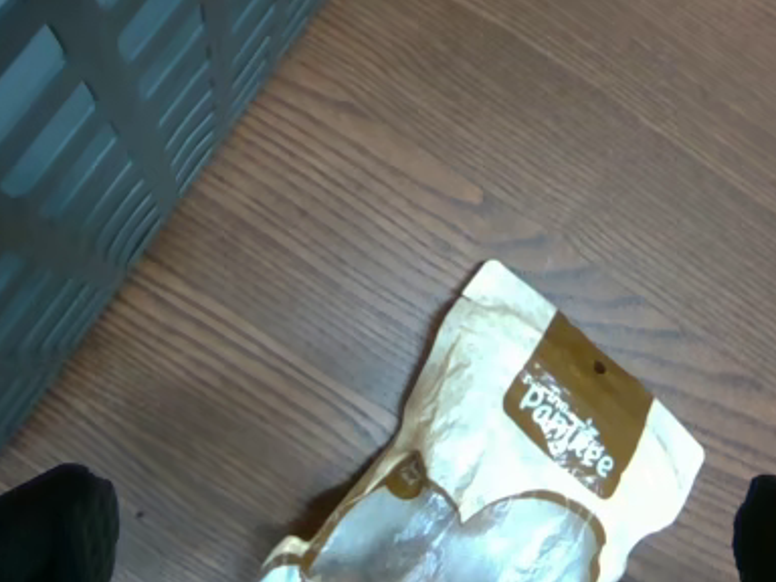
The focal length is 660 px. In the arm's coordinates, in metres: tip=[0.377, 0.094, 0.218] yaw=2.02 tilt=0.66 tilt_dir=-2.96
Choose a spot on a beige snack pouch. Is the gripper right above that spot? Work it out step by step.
Beige snack pouch: pixel (536, 465)
Where the gripper would land: (322, 422)
Offset right in the image: about 0.094 m
Offset up in the image: about -0.017 m
Image right, in the arm's axes = (cos(yaw), sin(yaw)) = (cos(2.02), sin(2.02)) = (-0.434, 0.901)
Image up, in the arm's axes = (-sin(yaw), cos(yaw)) = (-0.901, -0.434)
Move = offset right * image right + offset up * image up = 0.094 * (-0.434, 0.901) + (-0.017) * (-0.901, -0.434) = (-0.025, 0.092) m
New position = tip + move = (0.377, 0.094) + (-0.025, 0.092) = (0.352, 0.186) m
Distance to move = sqrt((-0.025)^2 + 0.092^2) = 0.095 m
Lined up (within 0.02 m)? 0.095 >= 0.02, so no
